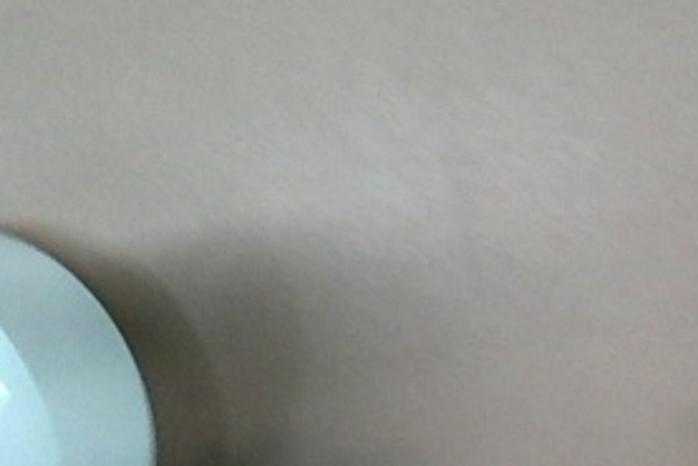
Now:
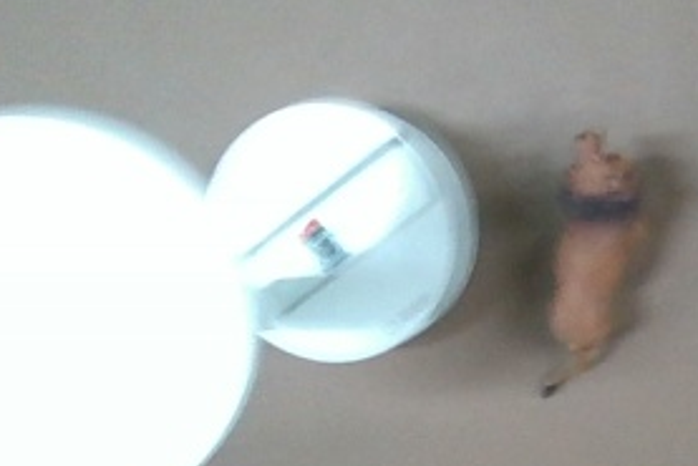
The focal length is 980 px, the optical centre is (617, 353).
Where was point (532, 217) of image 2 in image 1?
[233, 393]
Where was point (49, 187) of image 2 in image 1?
out of view
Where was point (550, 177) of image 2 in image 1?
[252, 326]
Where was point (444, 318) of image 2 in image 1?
out of view
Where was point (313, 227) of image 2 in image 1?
out of view
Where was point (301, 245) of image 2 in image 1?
out of view
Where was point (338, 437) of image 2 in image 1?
out of view
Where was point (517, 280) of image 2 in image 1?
out of view
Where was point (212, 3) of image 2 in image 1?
out of view
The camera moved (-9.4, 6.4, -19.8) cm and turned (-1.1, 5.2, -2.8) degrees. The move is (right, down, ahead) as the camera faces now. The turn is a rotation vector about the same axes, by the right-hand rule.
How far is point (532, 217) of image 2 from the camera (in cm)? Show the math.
Same point in image 1: (233, 393)
Lens distortion: small
Without the rotation = (233, 393) rotated by (1.1, -5.2, 2.8) degrees = (125, 354)
Disparity in x = 125 - 532 = -407 px
Pixels from centre = 125 - 617 = -492 px
Depth = (focal length · move right - pixels from centre · move ahead) / disparity = (980 · (-9.4) - (-492) · (-19.8)) / (-407) = (-9212 - 9741.6) / (-407) = -18953.6 / (-407) = 46.6 cm
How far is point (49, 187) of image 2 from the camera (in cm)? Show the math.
Same point in image 1: out of view, so can't triangulate
Depth ≈ 25.8 cm
